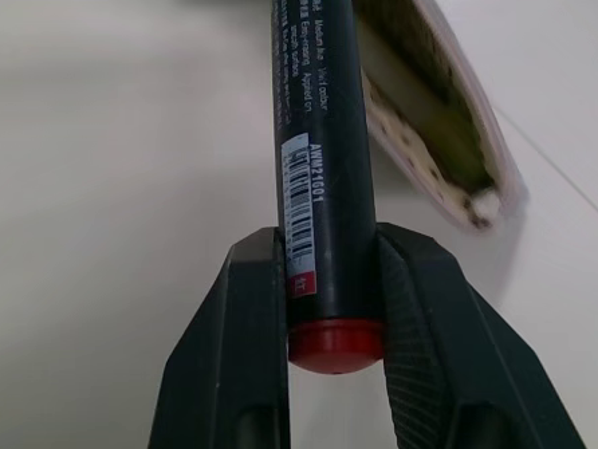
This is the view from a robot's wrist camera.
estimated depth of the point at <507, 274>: 0.241 meters
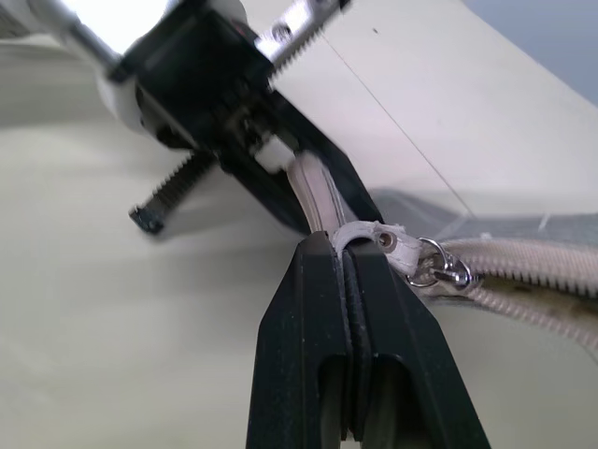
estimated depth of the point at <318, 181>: 0.114 meters
